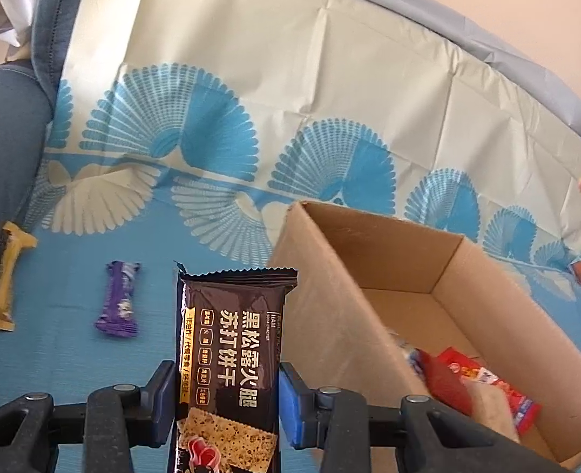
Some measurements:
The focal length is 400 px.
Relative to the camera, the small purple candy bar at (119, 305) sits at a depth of 13.3 in.
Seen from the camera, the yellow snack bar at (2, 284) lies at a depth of 11.6 in.
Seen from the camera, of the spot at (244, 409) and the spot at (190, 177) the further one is the spot at (190, 177).
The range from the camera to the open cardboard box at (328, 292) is 12.9 in.
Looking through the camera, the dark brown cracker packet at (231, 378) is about 4.8 in away.
